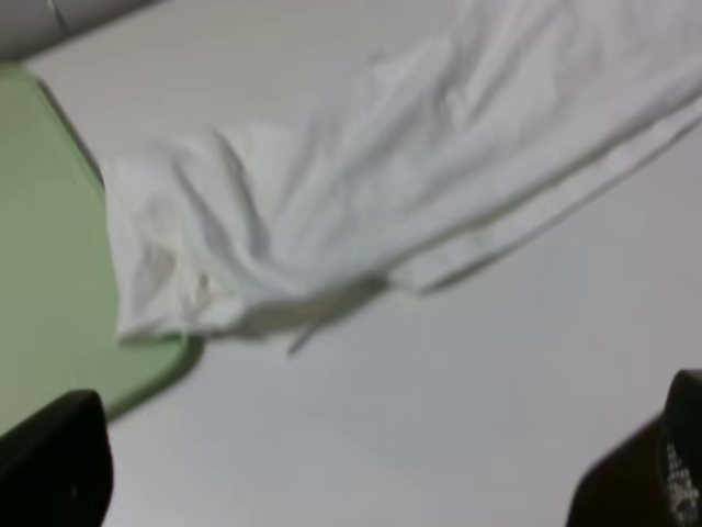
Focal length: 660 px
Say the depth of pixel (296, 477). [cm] 33.3
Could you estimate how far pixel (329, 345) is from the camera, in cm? 37.4
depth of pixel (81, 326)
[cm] 40.2
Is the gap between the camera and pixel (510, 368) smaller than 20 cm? no
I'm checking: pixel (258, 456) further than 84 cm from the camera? no
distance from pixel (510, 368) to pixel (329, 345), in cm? 9.9
